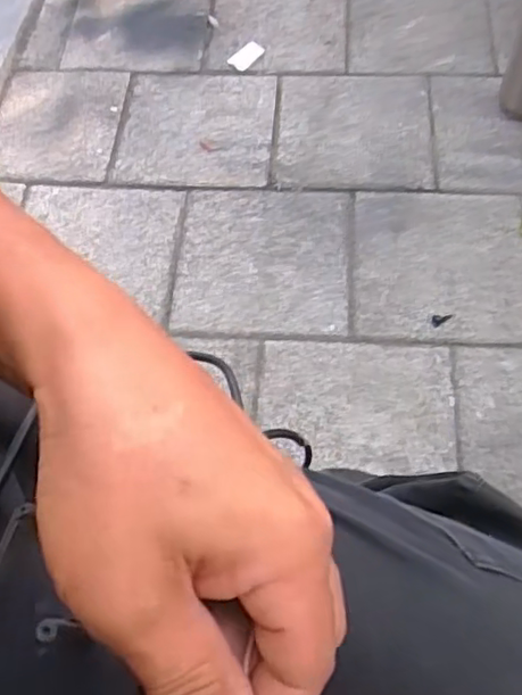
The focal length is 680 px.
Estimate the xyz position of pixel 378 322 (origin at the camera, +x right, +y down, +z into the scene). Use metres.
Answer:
(0.155, -0.033, 0.897)

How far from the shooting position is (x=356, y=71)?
1.105 metres

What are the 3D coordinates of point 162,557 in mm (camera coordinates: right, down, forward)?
(-28, 60, 201)

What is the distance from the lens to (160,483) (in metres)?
0.200

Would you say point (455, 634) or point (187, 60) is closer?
point (455, 634)

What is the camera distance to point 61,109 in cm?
111.6

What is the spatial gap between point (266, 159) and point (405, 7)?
0.412 metres

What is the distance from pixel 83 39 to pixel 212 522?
1185 millimetres

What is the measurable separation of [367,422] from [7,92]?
819 mm

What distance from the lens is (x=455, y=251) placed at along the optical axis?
0.928m

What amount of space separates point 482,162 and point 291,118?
0.305 m

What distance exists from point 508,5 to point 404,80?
0.258 meters

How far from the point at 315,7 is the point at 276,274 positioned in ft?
1.842

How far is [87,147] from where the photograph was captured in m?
1.065

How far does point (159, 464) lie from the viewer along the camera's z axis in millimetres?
202

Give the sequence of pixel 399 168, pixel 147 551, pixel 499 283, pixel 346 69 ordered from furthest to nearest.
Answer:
1. pixel 346 69
2. pixel 399 168
3. pixel 499 283
4. pixel 147 551

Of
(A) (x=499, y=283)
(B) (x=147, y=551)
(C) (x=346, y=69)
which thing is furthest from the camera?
(C) (x=346, y=69)

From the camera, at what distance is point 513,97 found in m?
0.990

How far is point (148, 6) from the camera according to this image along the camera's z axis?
4.023ft

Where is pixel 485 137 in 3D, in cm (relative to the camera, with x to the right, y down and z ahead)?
(34.3, -32.2, 101.5)

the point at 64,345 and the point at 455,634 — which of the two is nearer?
the point at 64,345

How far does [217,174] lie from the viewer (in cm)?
102.7

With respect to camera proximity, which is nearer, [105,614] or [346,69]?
[105,614]
